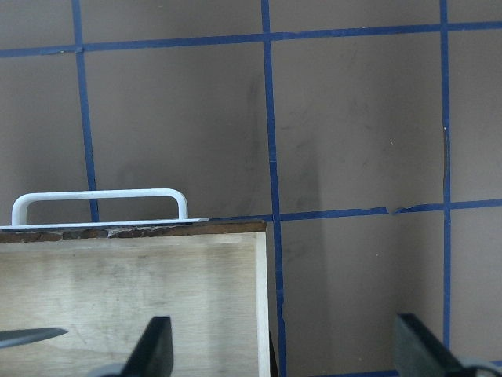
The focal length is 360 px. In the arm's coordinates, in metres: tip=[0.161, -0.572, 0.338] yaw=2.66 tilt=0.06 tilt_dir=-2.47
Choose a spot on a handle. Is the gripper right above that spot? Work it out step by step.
Handle: at (20, 208)
Where the gripper would land: (261, 242)
Offset right in the image ≈ -0.231 m
Offset up in the image ≈ 0.036 m
Image right, in the arm's axes = (cos(yaw), sin(yaw)) = (cos(2.66), sin(2.66)) = (-0.886, 0.463)
Image up, in the arm's axes = (-sin(yaw), cos(yaw)) = (-0.463, -0.886)
Move = offset right × image right + offset up × image up = -0.231 × (-0.886, 0.463) + 0.036 × (-0.463, -0.886) = (0.188, -0.139) m
New position = tip + move = (0.161, -0.572) + (0.188, -0.139) = (0.349, -0.711) m
Length of the move = √(0.188² + (-0.139)²) = 0.234 m
Lined up (within 0.02 m)? 0.234 ≥ 0.02, so no
